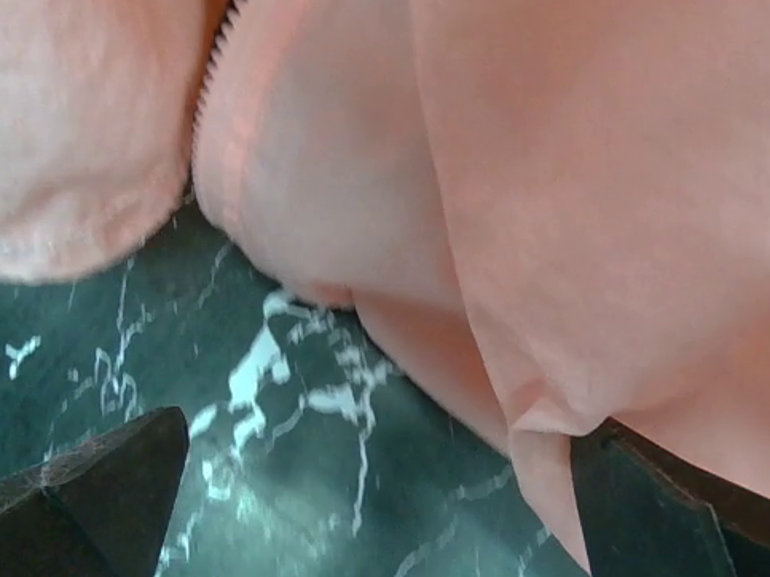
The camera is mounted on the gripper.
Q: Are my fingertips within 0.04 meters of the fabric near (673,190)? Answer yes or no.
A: No
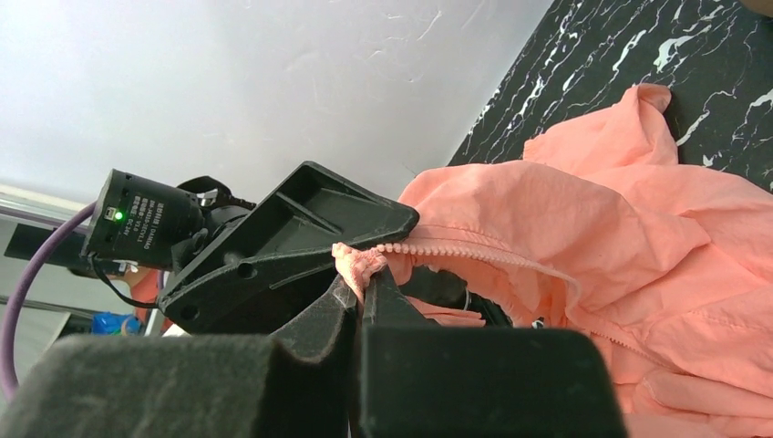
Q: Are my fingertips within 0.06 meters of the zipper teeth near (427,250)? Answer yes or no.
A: Yes
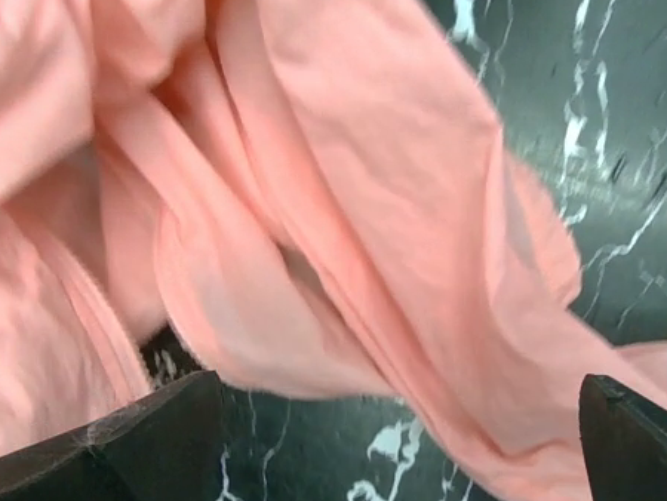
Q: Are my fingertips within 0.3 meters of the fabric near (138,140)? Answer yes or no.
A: Yes
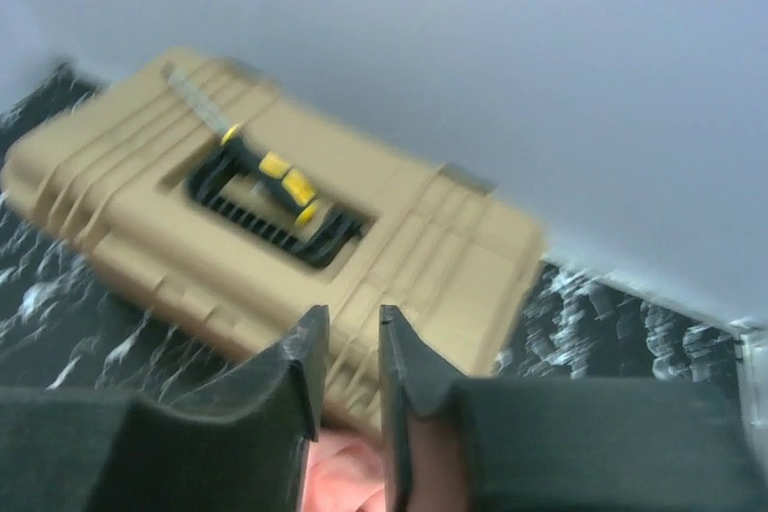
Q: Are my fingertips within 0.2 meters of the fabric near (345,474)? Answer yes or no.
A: No
